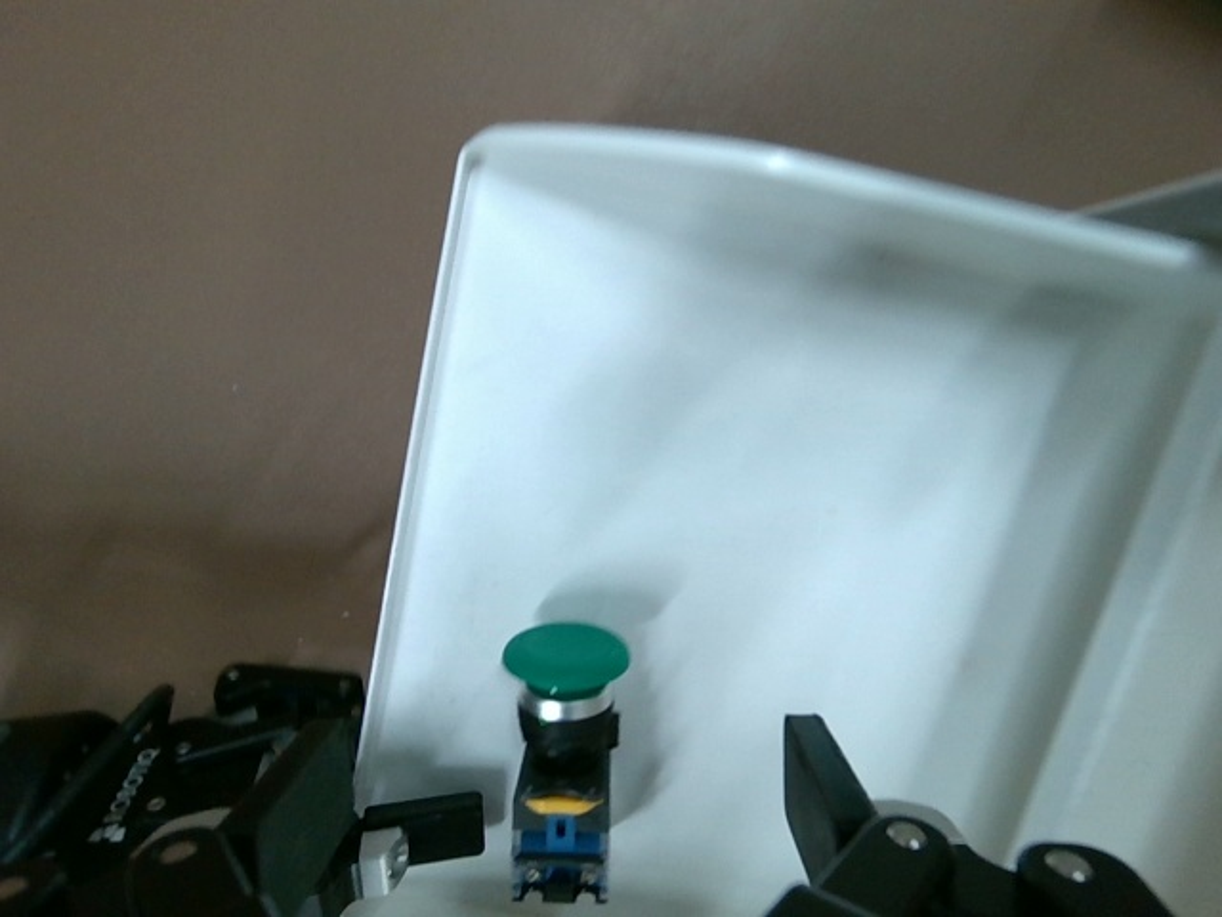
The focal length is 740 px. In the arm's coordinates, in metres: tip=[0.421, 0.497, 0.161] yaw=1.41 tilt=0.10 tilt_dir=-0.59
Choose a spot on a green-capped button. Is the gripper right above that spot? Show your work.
Green-capped button: at (568, 660)
Going straight down, the gripper lands at: (589, 594)
Error right in the picture ≈ -0.006 m
Error up in the picture ≈ -0.012 m
Picture right, in the arm's axes = (cos(yaw), sin(yaw)) = (cos(1.41), sin(1.41)) = (0.160, 0.987)
Picture up, in the arm's axes = (-sin(yaw), cos(yaw)) = (-0.987, 0.160)
Move = error right · picture right + error up · picture up = -0.006 · (0.160, 0.987) + (-0.012) · (-0.987, 0.160) = (0.011, -0.008) m
Goal = tip + move = (0.421, 0.497) + (0.011, -0.008) = (0.432, 0.489) m
Length of the move = √(0.011² + (-0.008)²) = 0.014 m
Lined up (within 0.02 m)? 0.014 < 0.02, so yes
